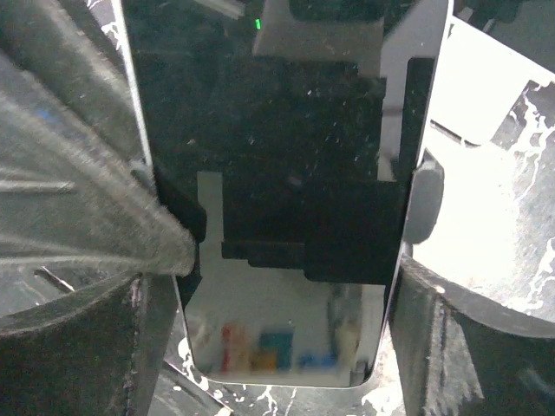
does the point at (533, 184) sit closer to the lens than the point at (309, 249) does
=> no
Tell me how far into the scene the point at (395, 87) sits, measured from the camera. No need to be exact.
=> Estimated at 7 centimetres.
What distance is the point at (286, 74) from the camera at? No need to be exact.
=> Estimated at 7 centimetres.
